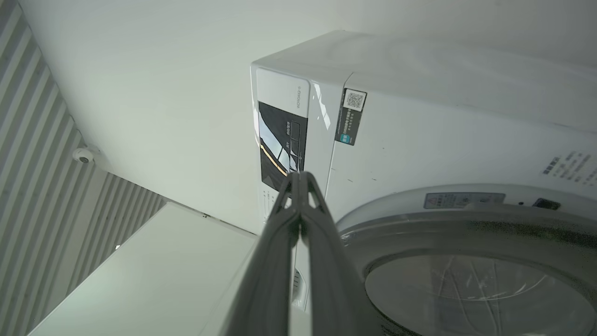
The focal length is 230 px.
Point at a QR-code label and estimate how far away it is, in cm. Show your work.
Position in the image: (353, 116)
Opposite edges: (342, 142), (355, 90)
Apparent size = √((355 - 342)² + (142 - 90)²) = 54 px
Real size ≈ 6.7 cm
Distance from the camera = focal length · real size / apparent size = 230 · 6.7 / 54 = 28.5 cm
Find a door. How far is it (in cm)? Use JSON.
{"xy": [466, 289], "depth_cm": 42.1}
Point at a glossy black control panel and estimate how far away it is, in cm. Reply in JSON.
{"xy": [281, 144], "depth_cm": 35.8}
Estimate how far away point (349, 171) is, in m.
0.322
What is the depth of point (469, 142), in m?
0.239
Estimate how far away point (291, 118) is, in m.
0.324
